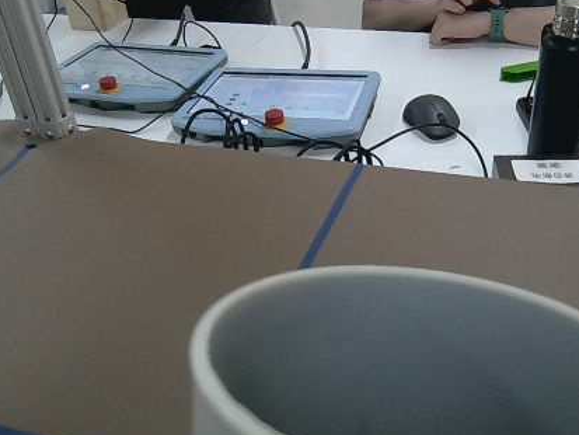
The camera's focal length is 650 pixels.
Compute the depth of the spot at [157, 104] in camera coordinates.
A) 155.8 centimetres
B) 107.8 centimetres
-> B
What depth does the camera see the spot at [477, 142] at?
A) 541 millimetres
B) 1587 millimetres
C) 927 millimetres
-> C
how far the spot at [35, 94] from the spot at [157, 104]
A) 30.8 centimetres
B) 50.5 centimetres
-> A
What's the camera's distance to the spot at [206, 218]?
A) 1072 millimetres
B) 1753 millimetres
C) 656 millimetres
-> C
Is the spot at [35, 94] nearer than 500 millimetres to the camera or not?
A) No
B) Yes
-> A
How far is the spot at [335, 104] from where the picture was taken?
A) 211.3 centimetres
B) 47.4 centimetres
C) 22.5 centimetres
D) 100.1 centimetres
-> D
